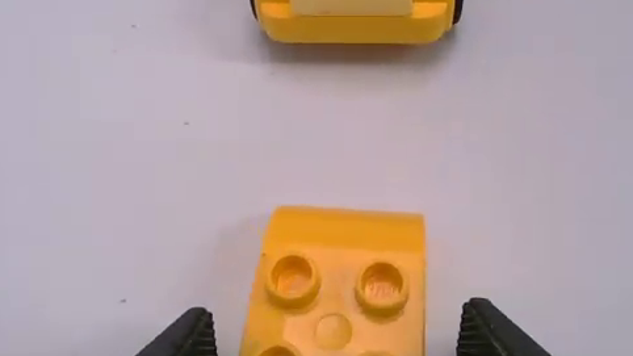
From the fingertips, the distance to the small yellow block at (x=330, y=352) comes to 0.3 inches.
